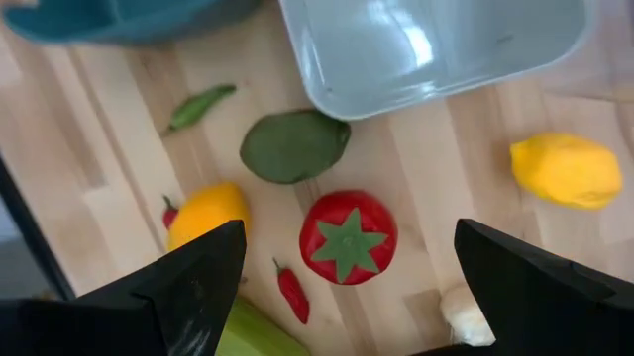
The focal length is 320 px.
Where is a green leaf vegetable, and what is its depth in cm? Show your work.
Pixel: (295, 146)
Opposite edges: (240, 155), (349, 138)
Span in pixels = sqrt((349 - 240)^2 + (155 - 138)^2) = 110 px
Real span ≈ 7.5 cm
Depth = focal length * real span / span in pixels = 320 * 7.5 / 110 = 21.8 cm
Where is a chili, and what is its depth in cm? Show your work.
Pixel: (292, 291)
Opposite edges: (273, 257), (308, 319)
Span in pixels = sqrt((308 - 273)^2 + (319 - 257)^2) = 71 px
Real span ≈ 6.1 cm
Depth = focal length * real span / span in pixels = 320 * 6.1 / 71 = 27.5 cm
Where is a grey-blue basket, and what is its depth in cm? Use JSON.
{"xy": [426, 49], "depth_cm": 22.4}
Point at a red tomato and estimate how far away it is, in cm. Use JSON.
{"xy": [348, 237], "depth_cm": 20.1}
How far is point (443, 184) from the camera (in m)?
0.246
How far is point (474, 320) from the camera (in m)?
0.230
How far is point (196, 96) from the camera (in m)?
0.242
